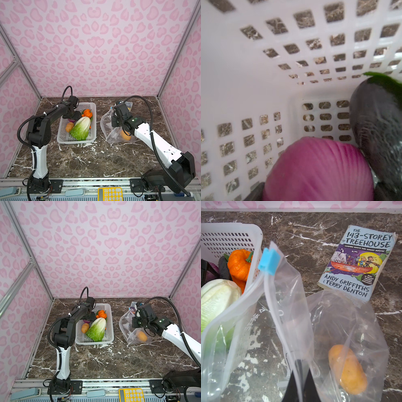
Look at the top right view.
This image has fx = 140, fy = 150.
<question>which direction should the robot hand go, and how much, to face the purple onion at column 315, row 163 straight on
(in centimetres)</question>
<answer>0.2 cm left, 3.4 cm up</answer>
